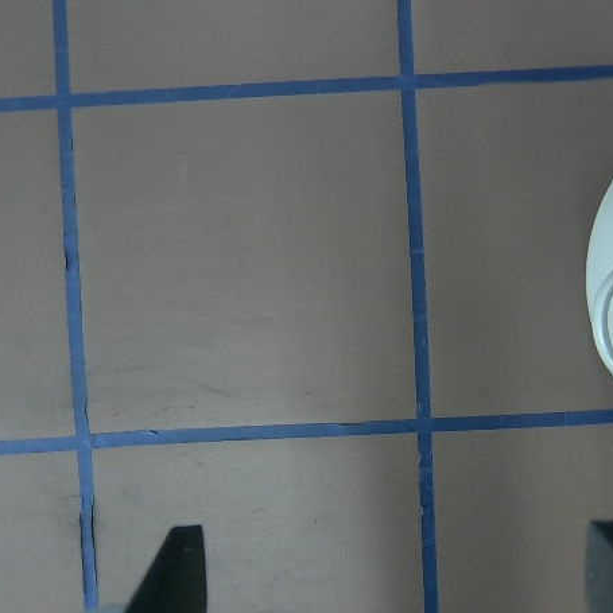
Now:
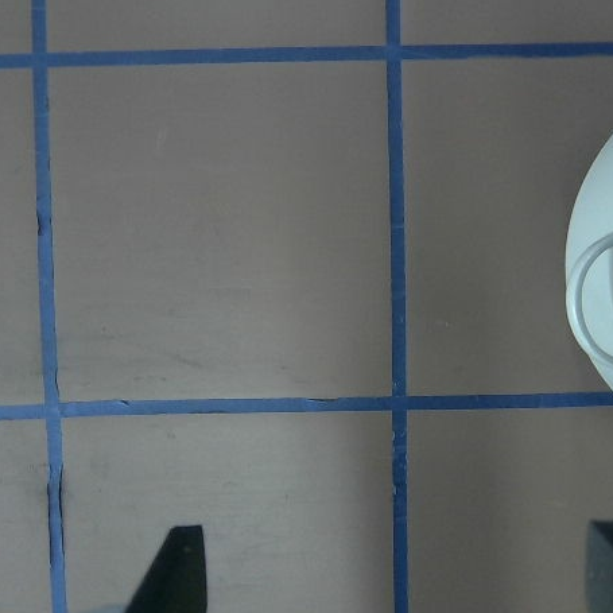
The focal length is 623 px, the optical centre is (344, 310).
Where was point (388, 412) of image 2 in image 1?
[414, 435]
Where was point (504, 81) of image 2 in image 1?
[517, 106]
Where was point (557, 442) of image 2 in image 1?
[582, 460]
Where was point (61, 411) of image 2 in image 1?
[91, 442]
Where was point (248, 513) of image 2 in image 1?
[278, 539]
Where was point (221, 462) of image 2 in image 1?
[250, 489]
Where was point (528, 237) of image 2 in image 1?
[547, 258]
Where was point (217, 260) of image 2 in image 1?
[241, 290]
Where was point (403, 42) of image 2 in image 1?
[416, 72]
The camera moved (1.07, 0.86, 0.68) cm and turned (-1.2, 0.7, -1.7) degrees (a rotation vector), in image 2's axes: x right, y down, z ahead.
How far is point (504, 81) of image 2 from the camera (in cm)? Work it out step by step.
Match in image 1: (517, 106)
Lens distortion: small
With the camera's turn undone = (517, 106) rotated by (1.2, -0.7, 1.7) degrees = (516, 97)
Disparity in y = 97 − 81 = 16 px
Pixels from centre = 97 − 310 = -213 px
Depth = (focal length × move down − pixels from centre × move ahead) ÷ disparity = (623 × 0.86 − (-213) × 0.68) ÷ 16 = (535.78 − (-144.84)) ÷ 16 = 680.62 ÷ 16 = 42.5 cm
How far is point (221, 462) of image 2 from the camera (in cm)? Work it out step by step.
Match in image 1: (250, 489)
Lens distortion: small
With the camera's turn undone = (250, 489) rotated by (1.2, -0.7, 1.7) degrees = (238, 472)
Disparity in x = 238 − 221 = 17 px
Pixels from centre = 238 − 344 = -106 px
Depth = (focal length × move right − pixels from centre × move ahead) ÷ disparity = (623 × 1.07 − (-106) × 0.68) ÷ 17 = (666.61 − (-72.08)) ÷ 17 = 738.69 ÷ 17 = 43.5 cm
